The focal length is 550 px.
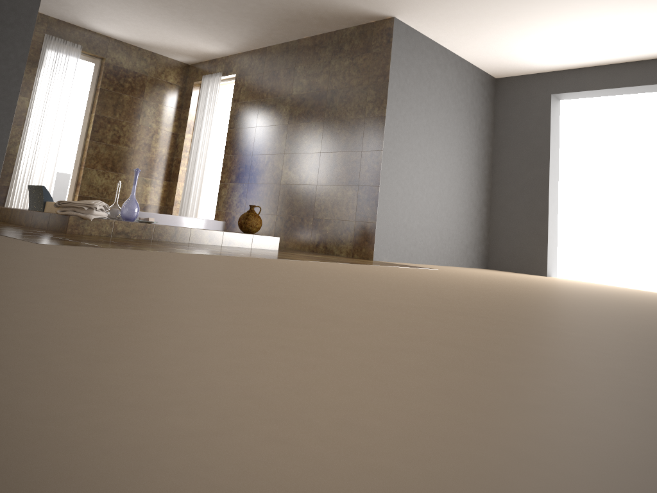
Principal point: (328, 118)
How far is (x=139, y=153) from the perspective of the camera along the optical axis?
7.72 metres

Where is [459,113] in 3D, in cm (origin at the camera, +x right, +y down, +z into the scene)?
(157, -6, 668)

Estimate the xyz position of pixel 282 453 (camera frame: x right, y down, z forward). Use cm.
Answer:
(-3, 25, 42)

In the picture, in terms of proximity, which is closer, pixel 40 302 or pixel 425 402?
pixel 425 402

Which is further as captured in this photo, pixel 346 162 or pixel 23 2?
pixel 346 162

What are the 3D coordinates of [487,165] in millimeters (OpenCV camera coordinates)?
(2053, 597, 7140)

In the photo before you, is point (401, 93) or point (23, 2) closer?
point (23, 2)

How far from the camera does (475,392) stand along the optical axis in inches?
26.2

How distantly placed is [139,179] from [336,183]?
3285mm

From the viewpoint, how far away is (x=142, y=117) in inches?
307

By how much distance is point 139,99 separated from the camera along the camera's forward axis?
25.5 feet

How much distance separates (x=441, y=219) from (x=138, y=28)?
4.40 metres

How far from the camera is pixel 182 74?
8.32 m

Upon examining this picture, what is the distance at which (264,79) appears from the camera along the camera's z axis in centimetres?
709

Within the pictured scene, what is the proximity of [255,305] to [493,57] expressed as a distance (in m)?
5.99

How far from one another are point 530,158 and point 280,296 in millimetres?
6047

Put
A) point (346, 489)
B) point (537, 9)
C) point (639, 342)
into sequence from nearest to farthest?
point (346, 489)
point (639, 342)
point (537, 9)

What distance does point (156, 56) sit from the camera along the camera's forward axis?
8.01 meters

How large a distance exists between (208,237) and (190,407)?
171 inches

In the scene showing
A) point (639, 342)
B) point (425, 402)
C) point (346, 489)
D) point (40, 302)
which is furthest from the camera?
point (639, 342)

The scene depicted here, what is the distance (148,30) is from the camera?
7.09 m

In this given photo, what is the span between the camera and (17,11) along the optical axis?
313 centimetres

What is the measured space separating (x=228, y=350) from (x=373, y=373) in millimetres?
196
